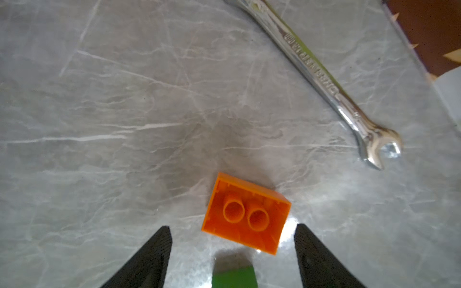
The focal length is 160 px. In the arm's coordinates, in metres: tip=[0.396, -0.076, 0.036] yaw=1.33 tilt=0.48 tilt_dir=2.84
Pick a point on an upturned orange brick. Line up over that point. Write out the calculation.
Upturned orange brick: at (245, 214)
Going straight down, the gripper lands at: (230, 231)
Offset right in the image ≈ 0.011 m
Offset up in the image ≈ 0.007 m
Image right, in the arm's axes = (cos(yaw), sin(yaw)) = (cos(1.33), sin(1.33)) = (0.238, 0.971)
Image up, in the arm's axes = (-sin(yaw), cos(yaw)) = (-0.971, 0.238)
Move = offset right * image right + offset up * image up = 0.011 * (0.238, 0.971) + 0.007 * (-0.971, 0.238) = (-0.004, 0.012) m
Goal = tip + move = (0.396, -0.076) + (-0.004, 0.012) = (0.392, -0.064) m
Length of the move = sqrt((-0.004)^2 + 0.012^2) = 0.013 m
Lined up before moving (within 0.02 m)? 0.013 < 0.02, so yes
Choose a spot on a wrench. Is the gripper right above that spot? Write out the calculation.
Wrench: at (321, 82)
Going straight down, the gripper lands at: (230, 231)
Offset right in the image ≈ 0.068 m
Offset up in the image ≈ 0.094 m
Image right, in the arm's axes = (cos(yaw), sin(yaw)) = (cos(1.33), sin(1.33)) = (0.238, 0.971)
Image up, in the arm's axes = (-sin(yaw), cos(yaw)) = (-0.971, 0.238)
Move = offset right * image right + offset up * image up = 0.068 * (0.238, 0.971) + 0.094 * (-0.971, 0.238) = (-0.075, 0.088) m
Goal = tip + move = (0.396, -0.076) + (-0.075, 0.088) = (0.321, 0.012) m
Length of the move = sqrt((-0.075)^2 + 0.088^2) = 0.116 m
Lined up (within 0.02 m)? 0.116 >= 0.02, so no
